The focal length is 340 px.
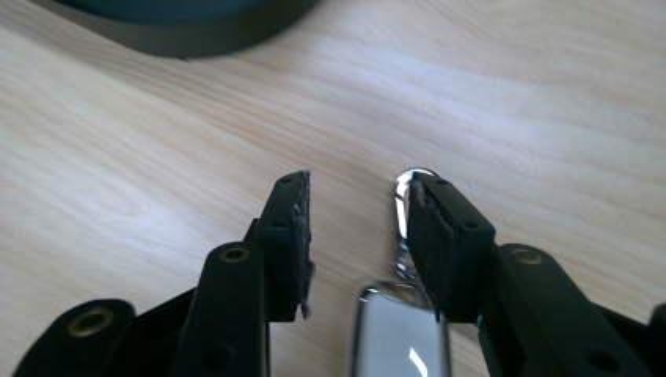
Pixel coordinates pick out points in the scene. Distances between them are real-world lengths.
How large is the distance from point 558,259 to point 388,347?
0.084 metres

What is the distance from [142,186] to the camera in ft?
0.476

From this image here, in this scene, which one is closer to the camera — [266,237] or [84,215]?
[266,237]

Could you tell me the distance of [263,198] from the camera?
0.146 meters

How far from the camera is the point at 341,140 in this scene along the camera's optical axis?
0.482 feet

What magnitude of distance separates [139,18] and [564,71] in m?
0.182

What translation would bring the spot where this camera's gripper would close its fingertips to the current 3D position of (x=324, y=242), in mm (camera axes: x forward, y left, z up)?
(33, 12, -17)

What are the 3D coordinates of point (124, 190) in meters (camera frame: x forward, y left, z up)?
(0.145, 0.089, -0.001)

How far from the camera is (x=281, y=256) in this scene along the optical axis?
2.94 inches

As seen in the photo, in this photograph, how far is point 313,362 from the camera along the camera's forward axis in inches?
5.69

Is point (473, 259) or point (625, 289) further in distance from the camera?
point (625, 289)

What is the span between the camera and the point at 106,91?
5.73 inches

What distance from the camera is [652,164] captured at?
0.149 meters

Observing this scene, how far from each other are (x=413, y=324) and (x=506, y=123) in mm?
94

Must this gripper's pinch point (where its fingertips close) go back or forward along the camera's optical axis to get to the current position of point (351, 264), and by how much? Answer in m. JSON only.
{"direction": "forward", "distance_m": 0.033}

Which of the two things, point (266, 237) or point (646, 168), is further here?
point (646, 168)

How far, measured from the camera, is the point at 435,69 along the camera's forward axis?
0.148 m

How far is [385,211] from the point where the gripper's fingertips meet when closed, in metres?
0.037

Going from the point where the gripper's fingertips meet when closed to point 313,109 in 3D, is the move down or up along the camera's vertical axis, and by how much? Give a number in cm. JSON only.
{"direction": "up", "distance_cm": 4.1}

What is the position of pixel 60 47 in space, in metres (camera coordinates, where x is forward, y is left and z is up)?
(0.146, 0.117, 0.060)

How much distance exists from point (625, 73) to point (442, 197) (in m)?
0.131

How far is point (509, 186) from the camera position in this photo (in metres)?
0.148

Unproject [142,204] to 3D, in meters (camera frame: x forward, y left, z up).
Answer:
(0.145, 0.081, -0.007)

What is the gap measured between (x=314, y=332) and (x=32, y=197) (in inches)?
5.25

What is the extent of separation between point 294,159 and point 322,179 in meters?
0.015
